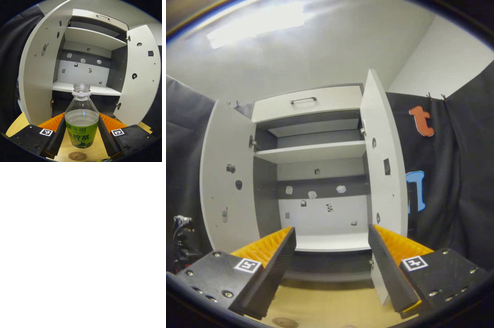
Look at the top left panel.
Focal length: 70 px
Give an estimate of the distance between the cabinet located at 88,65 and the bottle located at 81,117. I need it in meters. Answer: 0.589 meters.
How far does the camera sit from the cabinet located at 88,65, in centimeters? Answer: 63.8 centimeters.
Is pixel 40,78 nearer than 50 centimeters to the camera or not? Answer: Yep.
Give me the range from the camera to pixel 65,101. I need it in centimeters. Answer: 59.5 centimeters.
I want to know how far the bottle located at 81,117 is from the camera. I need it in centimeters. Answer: 9.8 centimeters.
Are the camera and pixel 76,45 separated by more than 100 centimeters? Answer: Nope.
